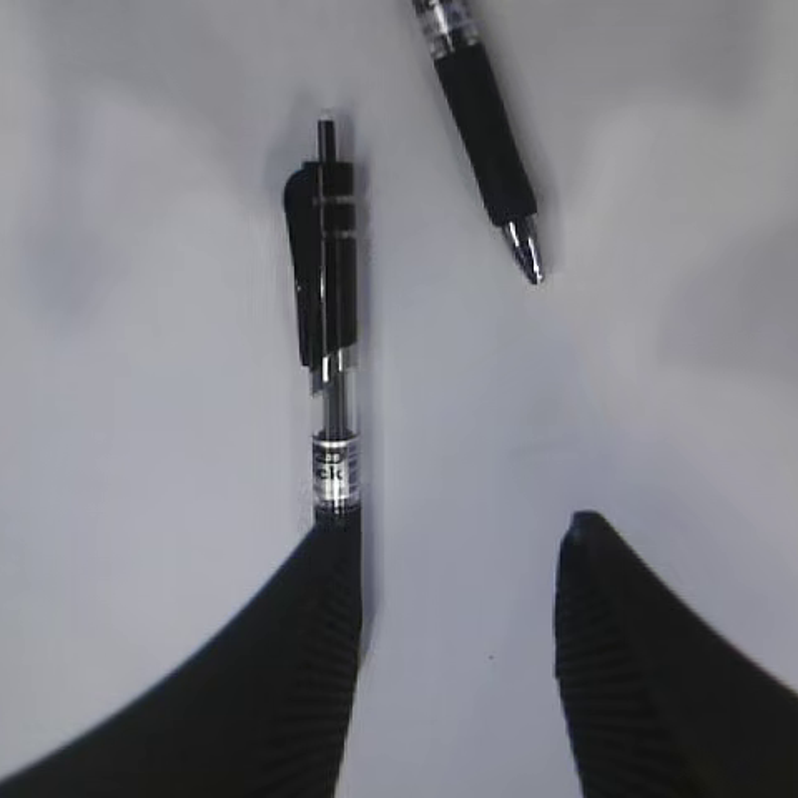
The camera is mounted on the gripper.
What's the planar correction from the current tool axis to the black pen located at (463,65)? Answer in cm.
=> 0.4cm to the right; 5.9cm up
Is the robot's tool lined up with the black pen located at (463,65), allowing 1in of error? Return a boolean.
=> false
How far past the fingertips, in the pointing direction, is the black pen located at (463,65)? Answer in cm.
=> about 8.8cm
